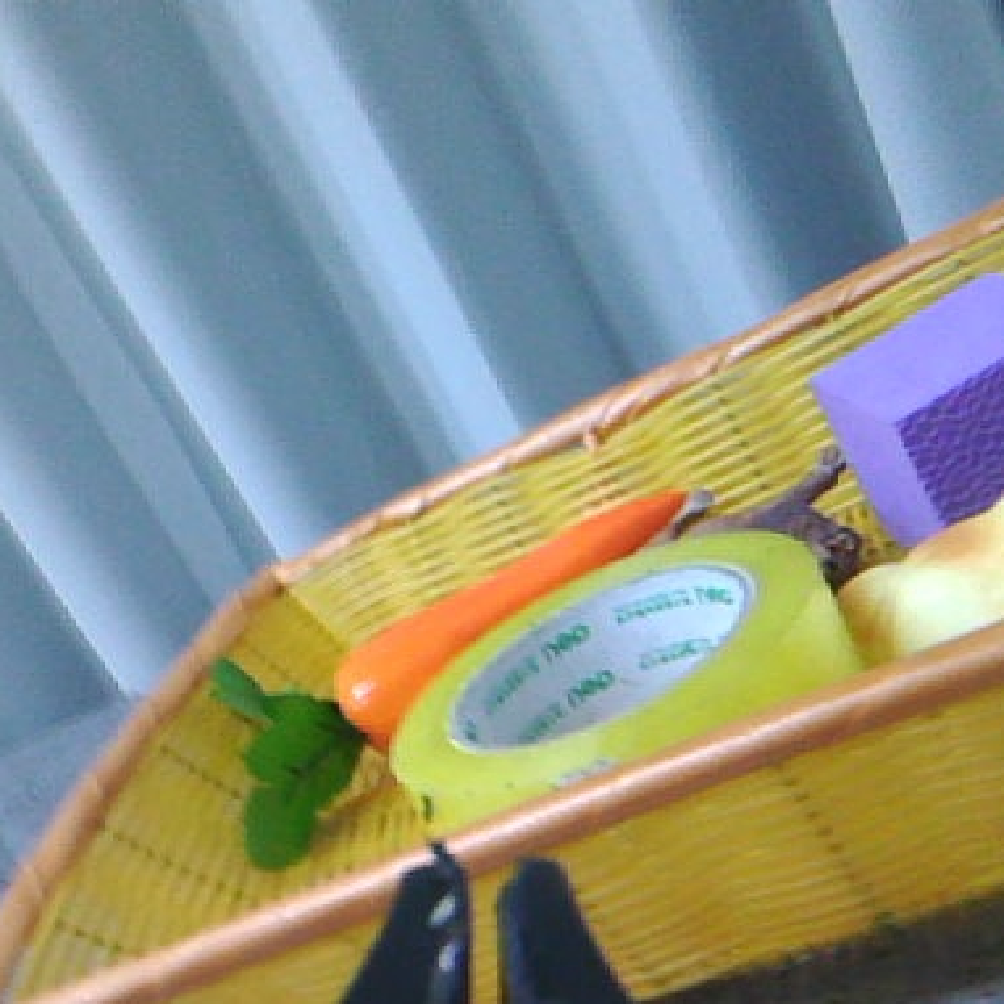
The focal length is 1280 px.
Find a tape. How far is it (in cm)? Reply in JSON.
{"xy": [587, 650], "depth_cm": 35.0}
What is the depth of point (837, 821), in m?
0.224
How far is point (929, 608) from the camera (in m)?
0.291
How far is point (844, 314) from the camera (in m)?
0.438
